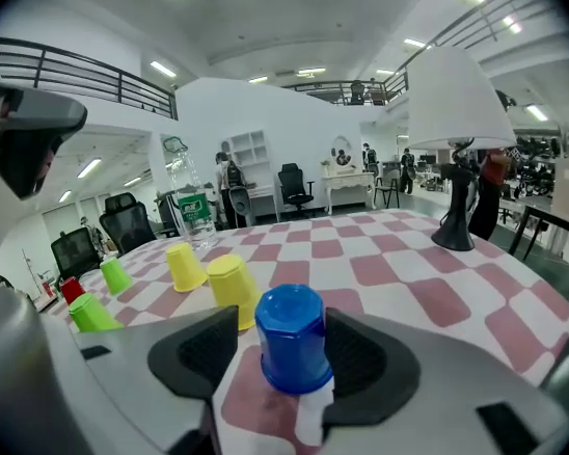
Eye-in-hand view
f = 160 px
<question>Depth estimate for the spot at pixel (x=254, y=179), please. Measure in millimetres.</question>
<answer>The camera is 3250 millimetres from the spot at pixel (x=254, y=179).</answer>
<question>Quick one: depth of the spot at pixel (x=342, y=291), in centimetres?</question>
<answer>About 20.4 centimetres from the camera.</answer>
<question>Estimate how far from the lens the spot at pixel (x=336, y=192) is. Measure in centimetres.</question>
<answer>Looks like 330.8 centimetres.</answer>
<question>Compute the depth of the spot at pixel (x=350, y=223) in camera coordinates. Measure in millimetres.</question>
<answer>Depth: 456 millimetres.</answer>
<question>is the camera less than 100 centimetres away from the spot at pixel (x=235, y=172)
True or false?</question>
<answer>false</answer>
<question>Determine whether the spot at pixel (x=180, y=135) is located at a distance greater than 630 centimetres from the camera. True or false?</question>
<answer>false</answer>
